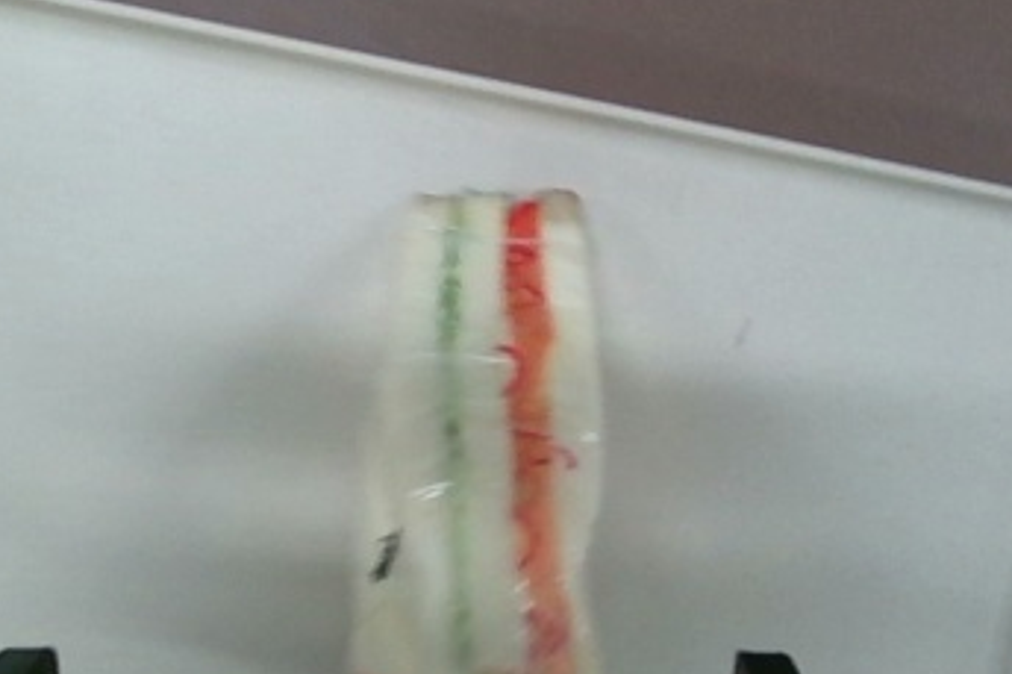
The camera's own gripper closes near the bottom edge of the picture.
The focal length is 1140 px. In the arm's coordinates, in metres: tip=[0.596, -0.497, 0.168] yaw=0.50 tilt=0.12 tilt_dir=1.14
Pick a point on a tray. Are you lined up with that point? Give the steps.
Tray: pixel (69, 322)
Going straight down, the gripper lands at: (389, 464)
Error right in the image ≈ -0.085 m
Error up in the image ≈ 0.035 m
Image right, in the arm's axes = (cos(yaw), sin(yaw)) = (cos(0.50), sin(0.50)) = (0.878, 0.479)
Image up, in the arm's axes = (-sin(yaw), cos(yaw)) = (-0.479, 0.878)
Move = error right × image right + error up × image up = -0.085 × (0.878, 0.479) + 0.035 × (-0.479, 0.878) = (-0.091, -0.010) m
New position = tip + move = (0.596, -0.497) + (-0.091, -0.010) = (0.505, -0.507) m
Distance to move = √((-0.091)² + (-0.010)²) = 0.092 m
Lined up (within 0.02 m)? 0.092 ≥ 0.02, so no
